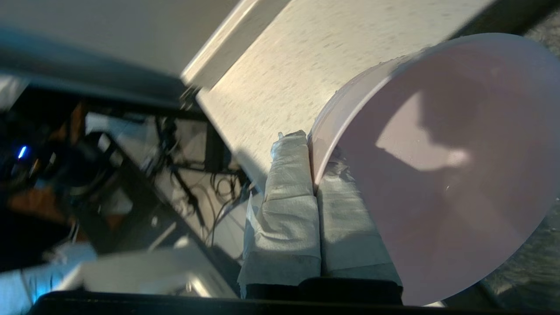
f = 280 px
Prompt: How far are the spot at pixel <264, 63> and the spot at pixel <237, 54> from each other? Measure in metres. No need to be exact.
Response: I get 0.04 metres.

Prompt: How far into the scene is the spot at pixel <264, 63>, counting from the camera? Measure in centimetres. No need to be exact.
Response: It's 34 centimetres away.

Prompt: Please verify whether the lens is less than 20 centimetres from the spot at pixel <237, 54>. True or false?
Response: False

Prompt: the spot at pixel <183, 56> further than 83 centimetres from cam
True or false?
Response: False

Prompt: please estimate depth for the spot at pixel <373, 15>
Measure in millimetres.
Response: About 285 millimetres.

